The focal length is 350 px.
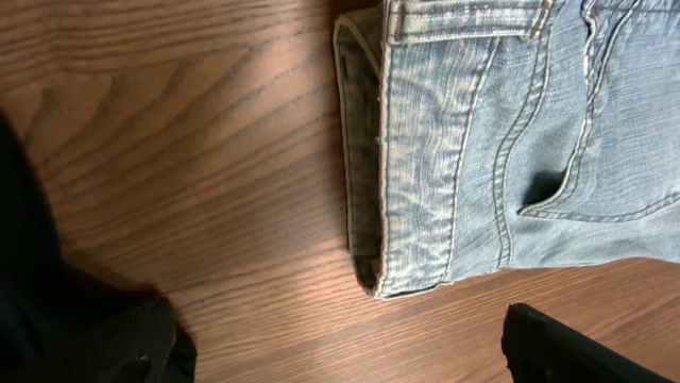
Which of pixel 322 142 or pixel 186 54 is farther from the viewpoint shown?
pixel 322 142

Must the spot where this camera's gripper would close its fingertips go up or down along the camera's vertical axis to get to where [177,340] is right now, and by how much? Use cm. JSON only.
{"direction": "down", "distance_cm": 5.7}

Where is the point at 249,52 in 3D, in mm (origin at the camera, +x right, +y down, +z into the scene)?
(-47, -70, 173)

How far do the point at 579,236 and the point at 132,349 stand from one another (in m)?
0.26

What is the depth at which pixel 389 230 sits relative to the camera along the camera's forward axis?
0.546 ft

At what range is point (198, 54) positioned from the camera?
16.8 cm

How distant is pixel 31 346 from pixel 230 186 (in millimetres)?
128

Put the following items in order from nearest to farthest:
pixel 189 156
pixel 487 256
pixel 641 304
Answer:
pixel 189 156, pixel 487 256, pixel 641 304

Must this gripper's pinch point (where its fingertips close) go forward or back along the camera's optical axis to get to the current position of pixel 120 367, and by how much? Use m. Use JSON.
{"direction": "back", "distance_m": 0.022}

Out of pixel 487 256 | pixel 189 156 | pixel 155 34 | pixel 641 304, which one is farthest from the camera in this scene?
pixel 641 304

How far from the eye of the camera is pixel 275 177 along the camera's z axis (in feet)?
0.65

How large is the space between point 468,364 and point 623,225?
0.539ft

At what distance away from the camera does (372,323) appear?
0.25 m

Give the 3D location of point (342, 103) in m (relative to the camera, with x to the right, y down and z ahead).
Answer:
(0.000, -0.049, 0.191)

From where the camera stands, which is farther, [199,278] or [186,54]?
[199,278]

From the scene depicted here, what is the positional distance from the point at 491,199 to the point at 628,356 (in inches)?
12.57

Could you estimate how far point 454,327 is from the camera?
0.28 meters

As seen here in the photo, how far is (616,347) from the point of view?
343mm

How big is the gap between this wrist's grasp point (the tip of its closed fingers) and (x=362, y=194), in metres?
0.12

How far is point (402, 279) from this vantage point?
183mm

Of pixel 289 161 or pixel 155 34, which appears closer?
pixel 155 34

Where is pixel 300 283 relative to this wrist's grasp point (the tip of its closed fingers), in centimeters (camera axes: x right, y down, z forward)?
(-2.7, 2.6, 13.2)

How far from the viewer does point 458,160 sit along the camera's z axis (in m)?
0.16

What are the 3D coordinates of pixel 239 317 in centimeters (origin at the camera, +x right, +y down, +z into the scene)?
(-6.7, 8.2, 22.5)

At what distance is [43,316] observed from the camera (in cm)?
17.7

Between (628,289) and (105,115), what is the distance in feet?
1.40

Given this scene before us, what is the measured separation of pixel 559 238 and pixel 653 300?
0.680ft
